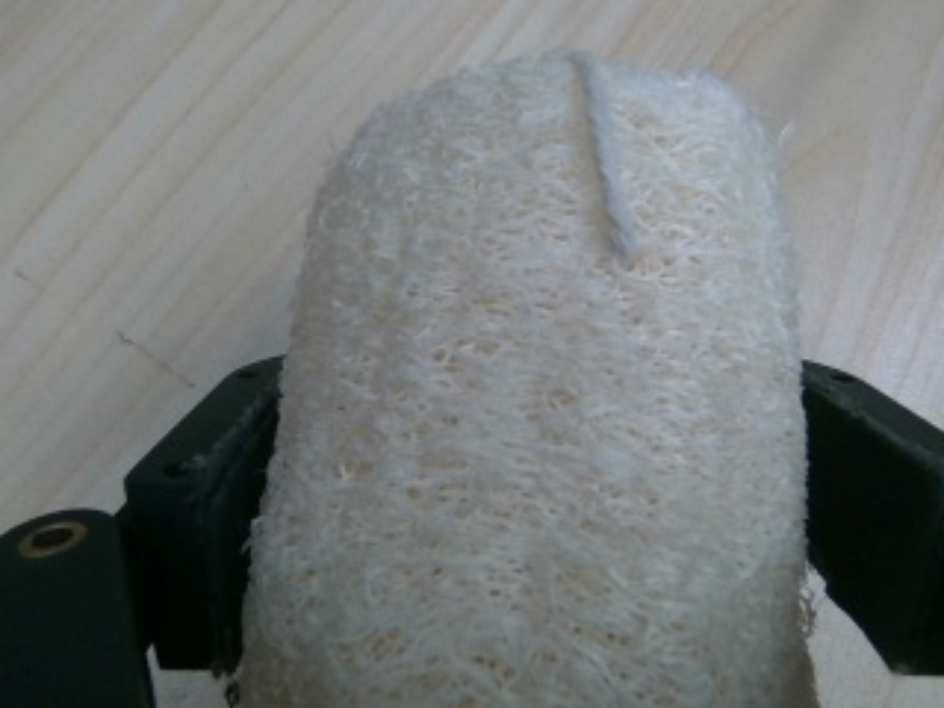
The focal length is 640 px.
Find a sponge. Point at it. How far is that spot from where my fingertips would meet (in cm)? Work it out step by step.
Where the fingertips would meet: at (532, 396), depth ≈ 11.4 cm
Sponge: at (547, 296), depth ≈ 6.1 cm
Ahead = object depth − fingertip depth = 6.1 − 11.4 = -5.3 cm
Right of the fingertips ≈ -0.3 cm
Down from the fingertips ≈ -1.3 cm
Distance = √(ahead² + right² + down²) = √((-5.3)² + (-0.3)² + (-1.3)²) = 5.5 cm
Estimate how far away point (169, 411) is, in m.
0.118
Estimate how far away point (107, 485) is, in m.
0.114
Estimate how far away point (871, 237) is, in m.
0.128
